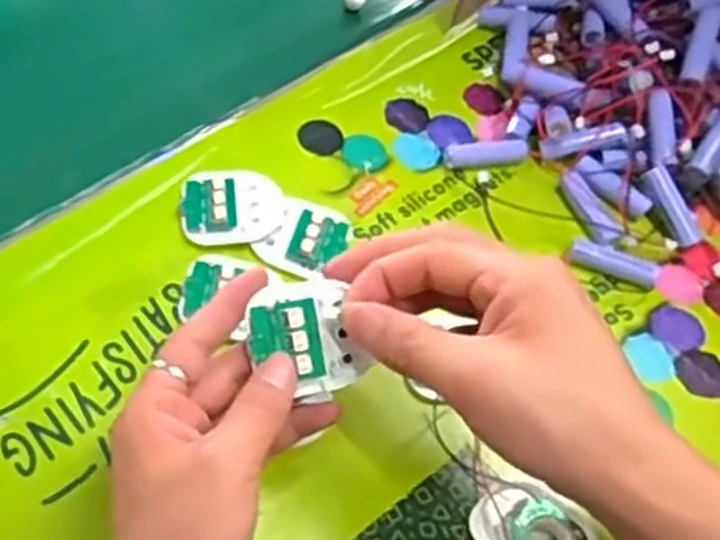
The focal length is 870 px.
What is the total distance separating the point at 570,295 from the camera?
1.149ft

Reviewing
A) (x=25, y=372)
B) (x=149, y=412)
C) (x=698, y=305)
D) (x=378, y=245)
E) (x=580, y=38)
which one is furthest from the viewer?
(x=580, y=38)

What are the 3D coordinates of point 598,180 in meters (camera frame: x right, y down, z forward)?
(0.140, -0.053, 0.569)

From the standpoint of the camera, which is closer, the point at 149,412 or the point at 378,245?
the point at 149,412

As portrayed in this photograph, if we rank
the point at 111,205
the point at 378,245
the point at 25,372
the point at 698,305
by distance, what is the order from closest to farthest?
the point at 378,245 < the point at 25,372 < the point at 111,205 < the point at 698,305

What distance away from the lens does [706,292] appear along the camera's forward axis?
0.553 meters

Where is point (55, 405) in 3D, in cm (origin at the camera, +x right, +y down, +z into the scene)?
(-15.4, 6.8, 42.0)

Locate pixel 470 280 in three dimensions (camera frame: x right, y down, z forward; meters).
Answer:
(0.042, 0.005, 0.361)

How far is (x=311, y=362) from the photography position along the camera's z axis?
0.378m

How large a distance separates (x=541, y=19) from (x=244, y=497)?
1.417 feet

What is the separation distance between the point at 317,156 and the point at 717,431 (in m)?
0.265

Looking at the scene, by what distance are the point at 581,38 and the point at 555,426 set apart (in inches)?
14.40

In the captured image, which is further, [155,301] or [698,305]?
[698,305]

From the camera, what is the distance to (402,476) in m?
0.443

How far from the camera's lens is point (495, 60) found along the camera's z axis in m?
0.626

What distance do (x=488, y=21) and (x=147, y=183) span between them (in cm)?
27.6

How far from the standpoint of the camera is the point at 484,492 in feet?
1.453

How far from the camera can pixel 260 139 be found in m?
0.538

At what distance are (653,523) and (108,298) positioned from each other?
11.08 inches

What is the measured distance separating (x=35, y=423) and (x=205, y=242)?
0.140m

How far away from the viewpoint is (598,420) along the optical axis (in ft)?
1.093

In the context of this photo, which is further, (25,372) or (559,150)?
(559,150)

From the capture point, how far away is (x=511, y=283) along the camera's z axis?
0.349 meters
